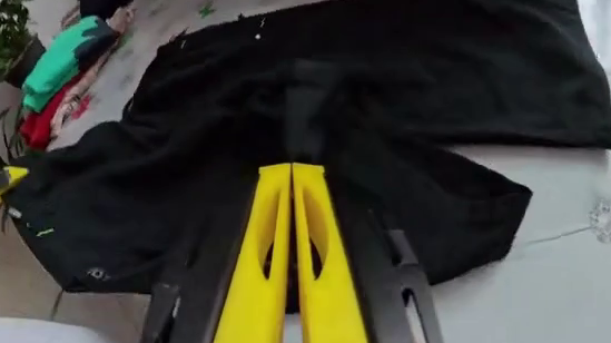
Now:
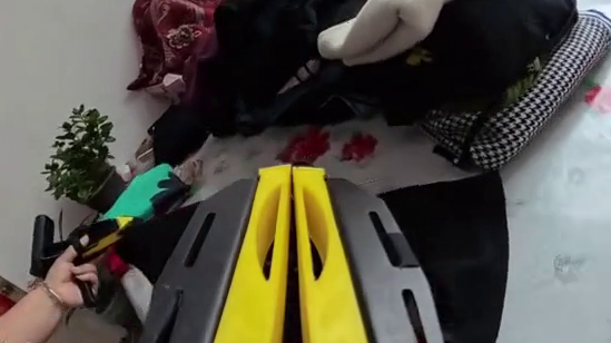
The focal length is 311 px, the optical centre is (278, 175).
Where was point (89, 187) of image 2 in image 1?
[6, 57]
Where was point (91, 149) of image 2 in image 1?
[10, 16]
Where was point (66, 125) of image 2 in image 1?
out of view
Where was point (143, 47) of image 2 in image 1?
out of view
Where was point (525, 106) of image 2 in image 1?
out of view
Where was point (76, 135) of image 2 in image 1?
out of view
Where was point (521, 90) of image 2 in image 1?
out of view
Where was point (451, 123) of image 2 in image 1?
out of view
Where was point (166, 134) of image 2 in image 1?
out of view
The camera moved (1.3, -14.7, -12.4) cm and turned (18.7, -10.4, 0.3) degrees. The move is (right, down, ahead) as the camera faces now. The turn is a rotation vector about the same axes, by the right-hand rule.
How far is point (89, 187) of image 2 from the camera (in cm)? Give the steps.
Match in image 1: (6, 57)
Lens distortion: too large to triangulate
Depth ≈ 113.9 cm
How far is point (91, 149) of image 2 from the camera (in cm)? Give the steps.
Match in image 1: (10, 16)
Lens distortion: too large to triangulate
Depth ≈ 115.8 cm
